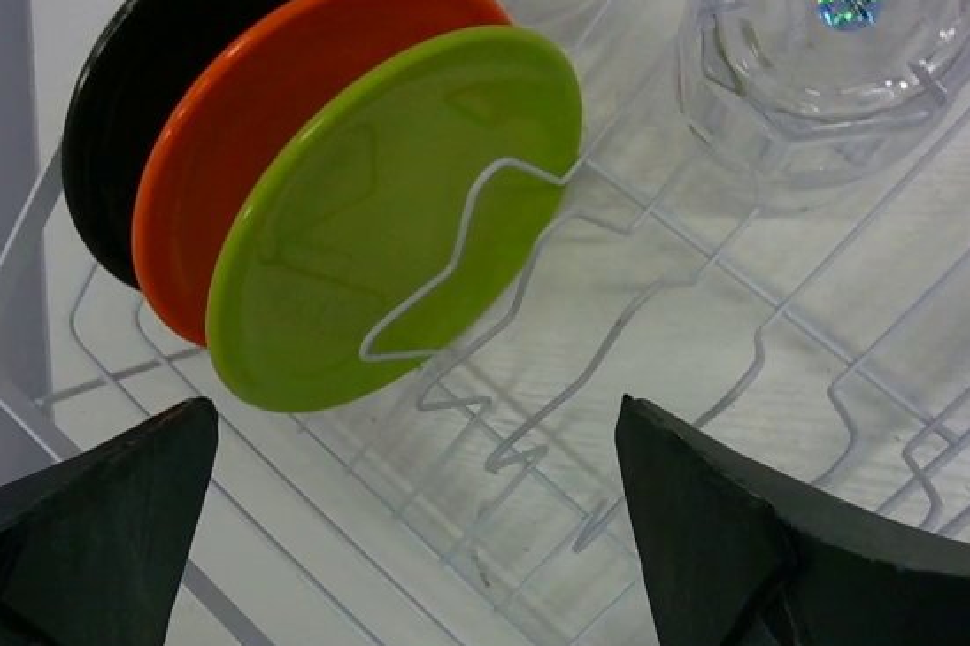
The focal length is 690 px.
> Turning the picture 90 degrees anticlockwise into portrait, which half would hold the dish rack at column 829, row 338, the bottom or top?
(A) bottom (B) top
B
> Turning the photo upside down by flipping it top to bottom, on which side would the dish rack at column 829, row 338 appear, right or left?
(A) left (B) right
B
